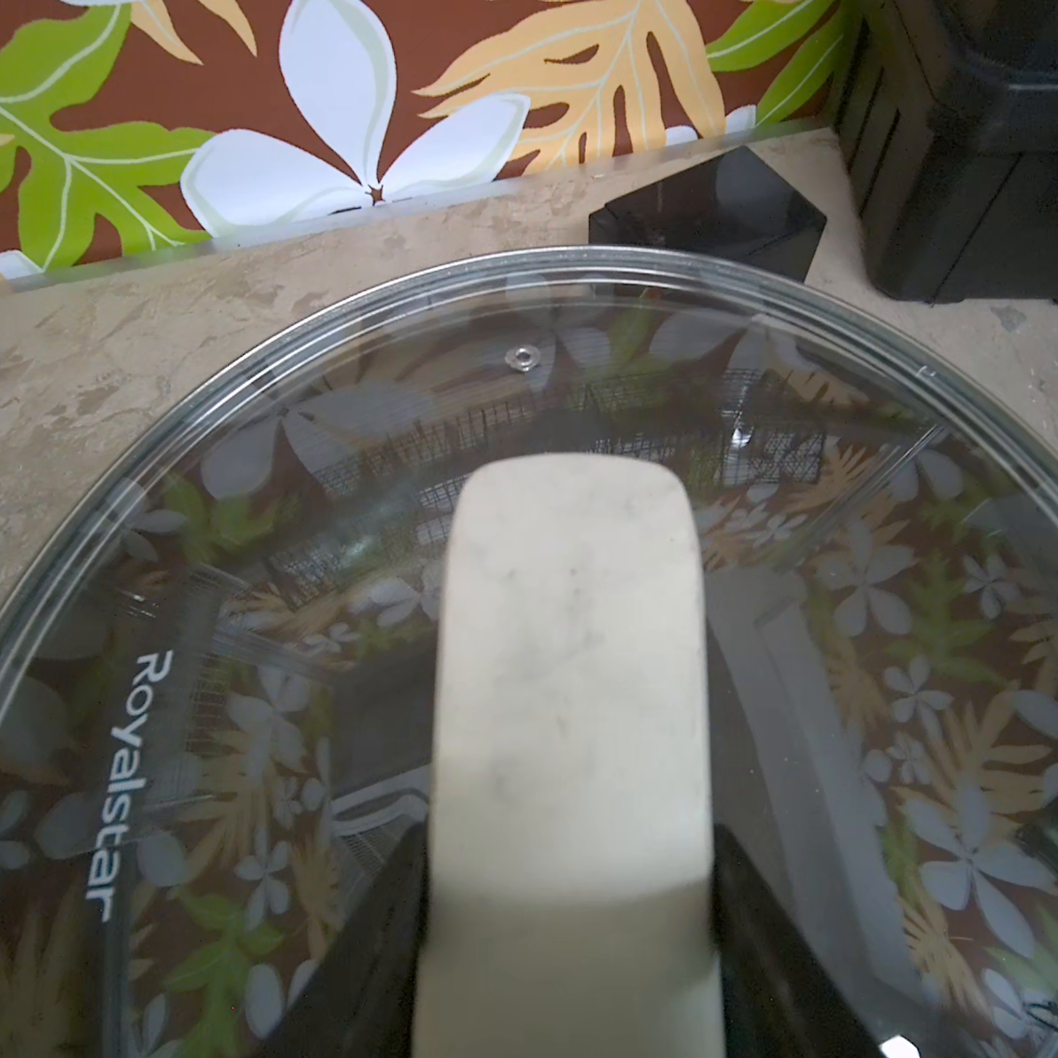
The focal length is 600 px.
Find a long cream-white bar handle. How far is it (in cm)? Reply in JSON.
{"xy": [571, 646], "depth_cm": 8.9}
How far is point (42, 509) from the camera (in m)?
0.292
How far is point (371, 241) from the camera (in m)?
0.372
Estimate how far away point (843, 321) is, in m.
0.190
